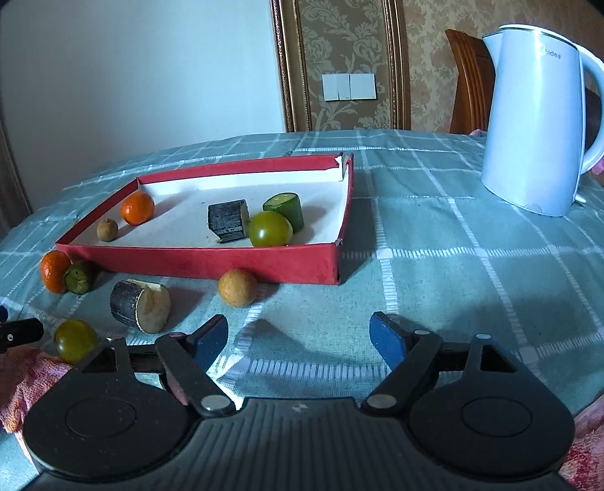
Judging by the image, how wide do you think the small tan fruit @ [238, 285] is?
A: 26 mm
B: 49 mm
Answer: A
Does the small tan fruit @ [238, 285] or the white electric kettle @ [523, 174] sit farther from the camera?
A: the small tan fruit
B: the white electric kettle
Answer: B
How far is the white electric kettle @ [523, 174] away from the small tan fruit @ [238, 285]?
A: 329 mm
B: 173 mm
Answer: A
